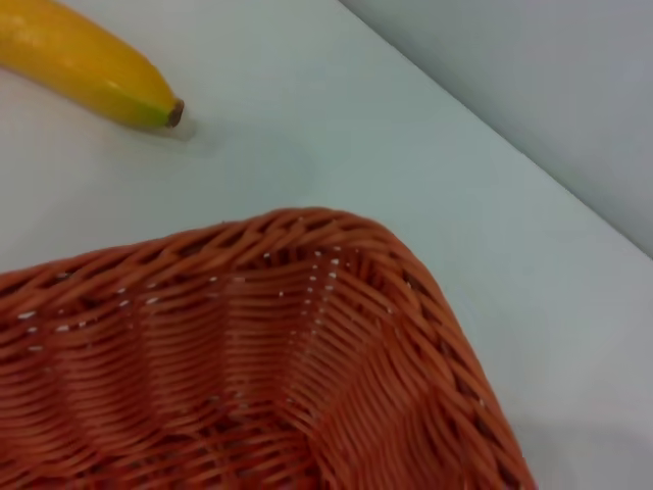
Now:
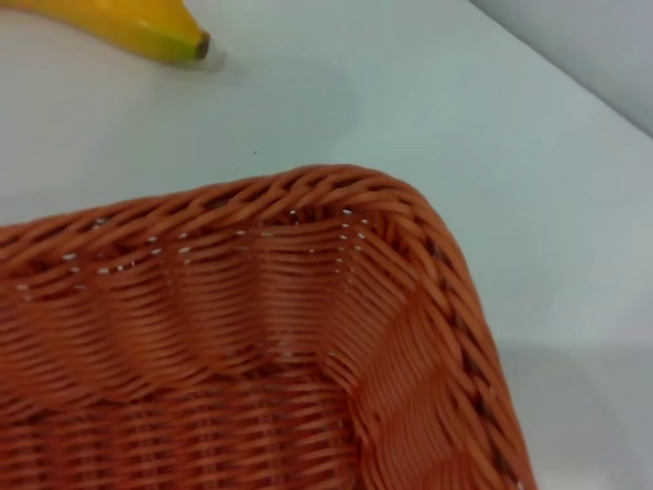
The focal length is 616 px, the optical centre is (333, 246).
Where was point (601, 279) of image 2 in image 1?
[584, 377]
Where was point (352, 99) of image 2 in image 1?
[329, 176]
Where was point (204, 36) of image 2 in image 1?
[178, 104]
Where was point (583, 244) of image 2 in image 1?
[564, 339]
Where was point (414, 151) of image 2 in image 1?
hidden
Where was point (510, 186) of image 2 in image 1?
[490, 274]
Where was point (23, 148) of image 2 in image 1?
out of view
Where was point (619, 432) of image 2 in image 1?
out of view
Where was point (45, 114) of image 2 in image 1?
out of view
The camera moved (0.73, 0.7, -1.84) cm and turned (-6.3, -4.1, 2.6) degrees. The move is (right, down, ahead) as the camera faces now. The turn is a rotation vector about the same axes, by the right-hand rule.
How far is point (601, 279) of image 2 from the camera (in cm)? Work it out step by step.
In image 1: (584, 377)
Lens distortion: small
Without the rotation = (584, 377) rotated by (6.3, 4.1, -2.6) degrees = (637, 298)
Shift in x = 637 - 601 = 36 px
Pixels from centre = 637 - 333 = 304 px
Depth = (focal length * move right - pixels from centre * move ahead) / shift = (616 * 0.73 - 304 * (-1.84)) / 36 = (449.68 - (-559.36)) / 36 = 1009.04 / 36 = 28.0 cm
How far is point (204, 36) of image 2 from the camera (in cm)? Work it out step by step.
In image 1: (178, 104)
Lens distortion: small
Without the rotation = (178, 104) rotated by (6.3, 4.1, -2.6) degrees = (212, 40)
Shift in x = 212 - 204 = 8 px, too small to triangulate
Depth by eye ~ 29.8 cm
